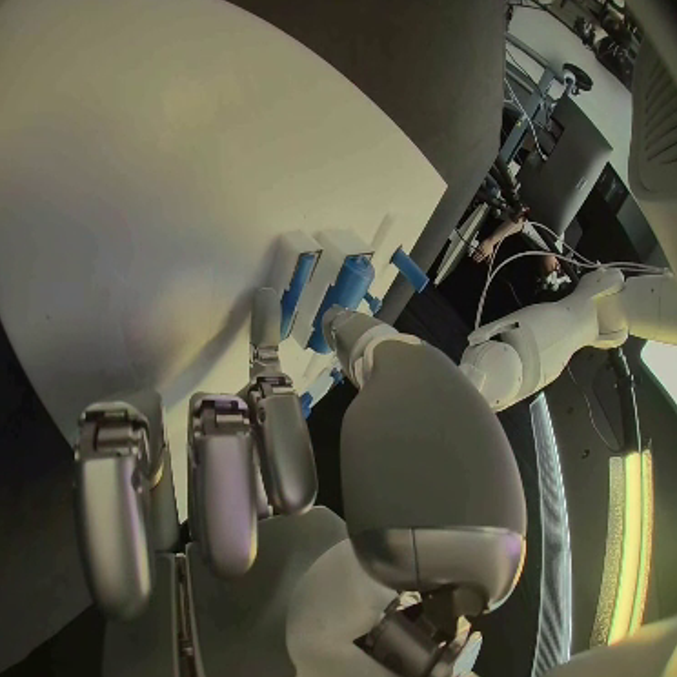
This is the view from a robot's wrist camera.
Depth of point [470, 368] minus depth of point [188, 306]?
0.246 meters
the camera and point [355, 181] more than 0.3 meters apart?
no
From point [188, 306], how far is point [303, 363]?
0.170 meters
How much farther into the scene does point [303, 363] lie than point [182, 197]?
0.192 meters
In terms of depth, which comes first from the camera: point [372, 182] or point [268, 197]?
point [268, 197]
